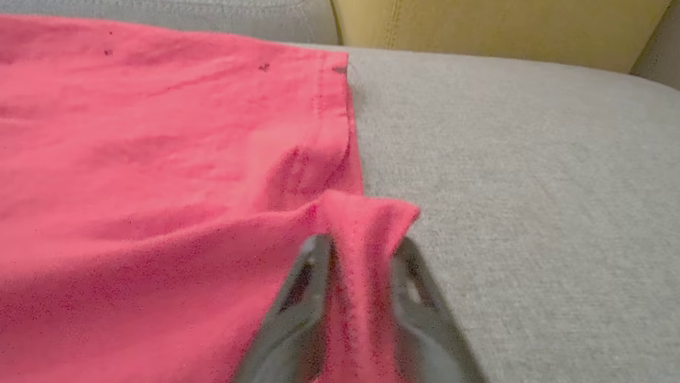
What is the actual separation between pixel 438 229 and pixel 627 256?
0.259 ft

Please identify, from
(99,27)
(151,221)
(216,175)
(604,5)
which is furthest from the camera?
(604,5)

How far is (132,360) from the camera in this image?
110 mm

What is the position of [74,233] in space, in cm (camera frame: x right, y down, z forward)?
(-7.9, 1.2, 13.5)

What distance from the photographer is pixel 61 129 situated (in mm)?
174

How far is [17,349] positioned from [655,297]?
0.665 feet

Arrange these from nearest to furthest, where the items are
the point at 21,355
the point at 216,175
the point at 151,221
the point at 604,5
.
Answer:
the point at 21,355 < the point at 151,221 < the point at 216,175 < the point at 604,5

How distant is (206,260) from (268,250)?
0.016m

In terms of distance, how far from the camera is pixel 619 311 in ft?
0.507

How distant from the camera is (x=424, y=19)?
421 mm

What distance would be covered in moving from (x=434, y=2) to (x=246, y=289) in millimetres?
366

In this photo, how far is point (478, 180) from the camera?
20.0 centimetres

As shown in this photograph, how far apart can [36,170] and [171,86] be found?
0.234ft

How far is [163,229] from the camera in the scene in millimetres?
141

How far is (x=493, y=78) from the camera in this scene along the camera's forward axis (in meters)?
0.300

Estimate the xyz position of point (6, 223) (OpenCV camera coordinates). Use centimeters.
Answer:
(-9.9, 0.9, 13.6)

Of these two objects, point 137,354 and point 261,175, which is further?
point 261,175

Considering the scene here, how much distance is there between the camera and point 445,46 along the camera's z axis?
17.14 inches

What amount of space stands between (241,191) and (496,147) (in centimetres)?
13.3

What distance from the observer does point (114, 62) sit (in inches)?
8.44

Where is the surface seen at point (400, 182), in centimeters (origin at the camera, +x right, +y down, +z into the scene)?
(2.5, -0.4, 19.0)

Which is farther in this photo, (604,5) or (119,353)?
(604,5)

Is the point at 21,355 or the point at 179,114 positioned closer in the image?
the point at 21,355
